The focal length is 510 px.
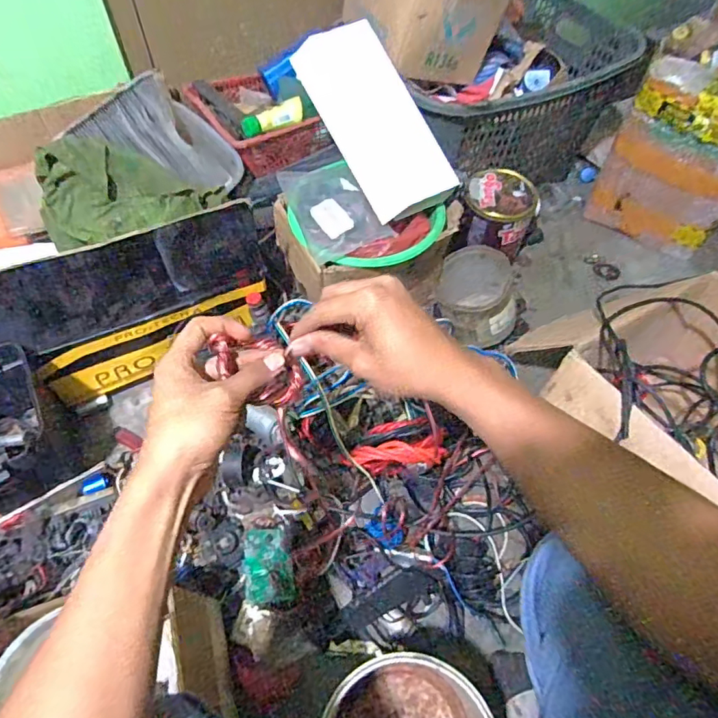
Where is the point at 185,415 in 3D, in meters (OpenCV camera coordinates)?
(-0.121, 0.040, 0.354)

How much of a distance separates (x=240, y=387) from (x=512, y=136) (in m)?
0.886

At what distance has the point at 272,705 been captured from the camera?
0.661m

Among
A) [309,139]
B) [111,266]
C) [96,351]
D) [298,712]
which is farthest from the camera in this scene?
[309,139]

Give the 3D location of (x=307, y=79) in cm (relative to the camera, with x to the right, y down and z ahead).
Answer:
(-8.6, -46.4, 84.1)

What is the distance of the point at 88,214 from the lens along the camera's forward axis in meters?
0.758

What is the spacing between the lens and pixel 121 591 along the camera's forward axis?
0.304m

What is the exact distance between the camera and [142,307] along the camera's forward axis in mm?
815

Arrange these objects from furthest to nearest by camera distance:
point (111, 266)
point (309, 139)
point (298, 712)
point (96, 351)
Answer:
point (309, 139) > point (96, 351) > point (111, 266) > point (298, 712)

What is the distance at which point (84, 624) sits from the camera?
11.36 inches

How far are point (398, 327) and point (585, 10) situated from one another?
3.306 feet

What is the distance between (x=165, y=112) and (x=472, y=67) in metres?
0.540

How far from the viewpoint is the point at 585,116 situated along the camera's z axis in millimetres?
1111

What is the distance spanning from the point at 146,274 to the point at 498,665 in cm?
77.4

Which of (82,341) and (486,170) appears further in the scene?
(486,170)

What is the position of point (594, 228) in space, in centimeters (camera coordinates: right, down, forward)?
(51.2, -28.3, 110.1)

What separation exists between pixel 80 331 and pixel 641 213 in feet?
3.500

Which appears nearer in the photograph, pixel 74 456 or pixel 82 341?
pixel 82 341

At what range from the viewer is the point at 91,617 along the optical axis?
0.956ft

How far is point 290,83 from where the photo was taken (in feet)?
3.116

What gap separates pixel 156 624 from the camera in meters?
0.307

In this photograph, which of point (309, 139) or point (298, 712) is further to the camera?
point (309, 139)

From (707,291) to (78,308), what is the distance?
0.959 metres
